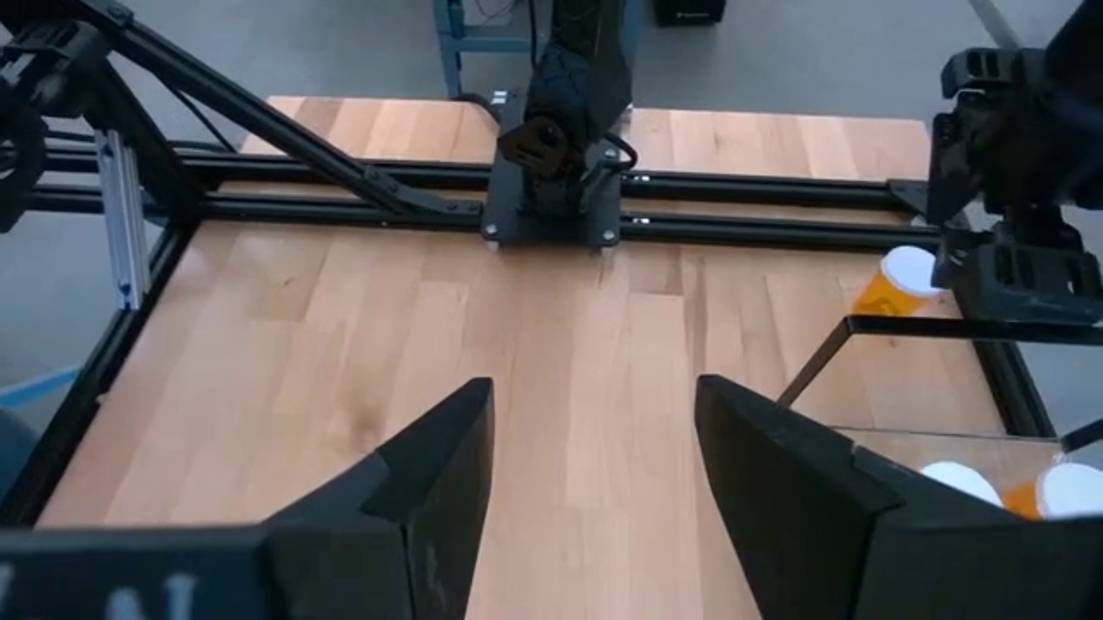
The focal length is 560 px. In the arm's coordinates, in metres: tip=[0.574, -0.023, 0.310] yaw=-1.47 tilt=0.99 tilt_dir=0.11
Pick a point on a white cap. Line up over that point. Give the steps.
White cap: at (909, 260)
Spot straight below the gripper: (574, 612)
Offset right in the picture ≈ 0.264 m
Offset up in the picture ≈ 0.229 m
Picture right, in the arm's axes = (cos(yaw), sin(yaw)) = (cos(-1.47), sin(-1.47)) = (0.101, -0.995)
Picture up, in the arm's axes = (-sin(yaw), cos(yaw)) = (0.995, 0.101)
Move = offset right × picture right + offset up × picture up = 0.264 × (0.101, -0.995) + 0.229 × (0.995, 0.101) = (0.255, -0.240) m
Goal = tip + move = (0.574, -0.023) + (0.255, -0.240) = (0.829, -0.263) m
Length of the move = √(0.255² + (-0.240)²) = 0.350 m
Lined up before the move (within 0.02 m)? 0.350 ≥ 0.02, so no
